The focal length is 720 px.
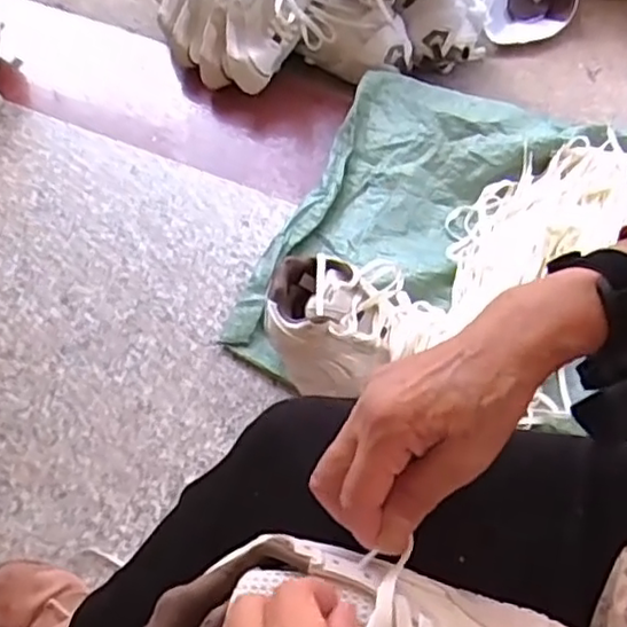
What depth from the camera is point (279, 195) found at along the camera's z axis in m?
1.069

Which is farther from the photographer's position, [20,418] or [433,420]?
[20,418]

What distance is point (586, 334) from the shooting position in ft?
1.119

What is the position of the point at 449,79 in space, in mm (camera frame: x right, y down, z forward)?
(239, -404, 1243)

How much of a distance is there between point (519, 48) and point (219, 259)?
2.302 feet

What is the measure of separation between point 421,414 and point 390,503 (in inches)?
2.04

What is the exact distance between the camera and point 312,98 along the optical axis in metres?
1.194

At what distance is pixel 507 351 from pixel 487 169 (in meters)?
0.742

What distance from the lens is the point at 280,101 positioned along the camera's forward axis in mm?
1183

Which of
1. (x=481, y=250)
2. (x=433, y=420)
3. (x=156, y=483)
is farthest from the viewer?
(x=481, y=250)

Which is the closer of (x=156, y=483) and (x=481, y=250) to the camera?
(x=156, y=483)

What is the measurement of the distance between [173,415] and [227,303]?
0.168 m

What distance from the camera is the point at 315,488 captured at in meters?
0.364

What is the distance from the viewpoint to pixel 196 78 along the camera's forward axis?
116.9 cm

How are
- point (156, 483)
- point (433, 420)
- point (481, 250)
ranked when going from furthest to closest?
point (481, 250), point (156, 483), point (433, 420)

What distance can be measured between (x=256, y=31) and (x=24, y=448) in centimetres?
67.5

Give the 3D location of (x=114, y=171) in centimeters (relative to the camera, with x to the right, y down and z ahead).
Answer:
(-29.6, -21.3, 111.0)

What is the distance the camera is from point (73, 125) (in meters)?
1.169

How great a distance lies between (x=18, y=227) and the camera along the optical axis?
41.97 inches

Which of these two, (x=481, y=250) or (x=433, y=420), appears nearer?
(x=433, y=420)

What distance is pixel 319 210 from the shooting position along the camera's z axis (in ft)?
3.315

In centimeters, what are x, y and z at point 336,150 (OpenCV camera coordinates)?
(3.7, -24.2, 107.9)

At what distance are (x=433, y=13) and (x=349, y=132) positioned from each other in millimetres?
284
